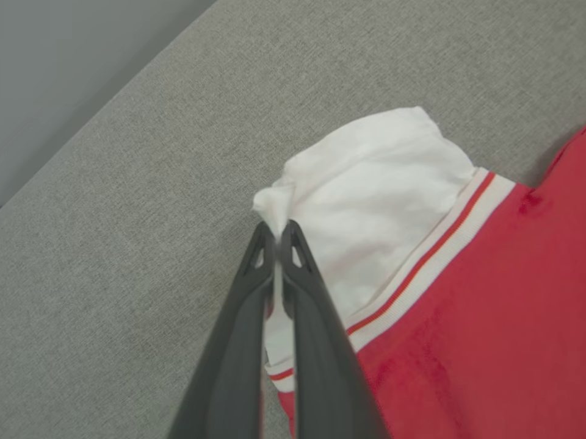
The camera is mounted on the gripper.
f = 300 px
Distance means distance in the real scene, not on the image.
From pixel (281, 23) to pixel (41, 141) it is 440 mm.
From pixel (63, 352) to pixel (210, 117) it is 185 mm.
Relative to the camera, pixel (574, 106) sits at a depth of 170 mm.
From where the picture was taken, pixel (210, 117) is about 192 mm away.
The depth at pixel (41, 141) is 418 mm.
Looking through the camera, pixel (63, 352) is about 185 mm away.
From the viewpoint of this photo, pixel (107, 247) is 189 mm away.
